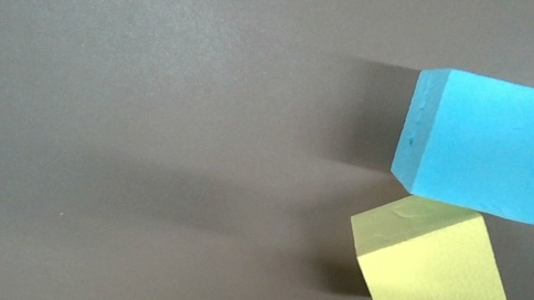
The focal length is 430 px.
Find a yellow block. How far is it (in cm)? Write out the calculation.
Location: (424, 249)
Endpoints: (368, 288), (492, 251)
Apparent size = sqrt((492 - 368)**2 + (288 - 251)**2) = 129 px
Real size ~ 6.0 cm
Distance from the camera = focal length * real size / apparent size = 430 * 6.0 / 129 = 20.0 cm
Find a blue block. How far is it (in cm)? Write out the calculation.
Location: (484, 141)
Endpoints: (470, 207), (502, 80)
Apparent size = sqrt((502 - 470)**2 + (207 - 80)**2) = 131 px
Real size ~ 5.7 cm
Distance from the camera = focal length * real size / apparent size = 430 * 5.7 / 131 = 18.7 cm
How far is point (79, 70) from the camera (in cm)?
25.3
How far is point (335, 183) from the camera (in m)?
0.261
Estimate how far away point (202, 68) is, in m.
0.249
